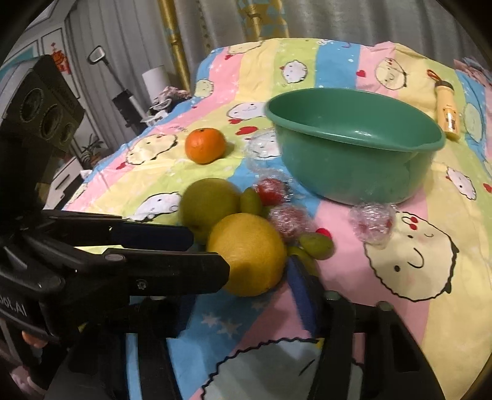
**With the gripper opened to 12 centimetres, will the orange at 205,144 fit between the fingers? True or false?**
true

**Which one's further back, the yellow-green pear-like fruit at 209,206 or the orange at 205,144?**
the orange

**Depth to the green basin at 353,144, please. I need it in centimeters. Write numbers in words.**
ten centimetres

**Checking: how far is the yellow citrus at 249,254 from my camera right now? I need it in centimeters. Write numbers in words.**
ten centimetres

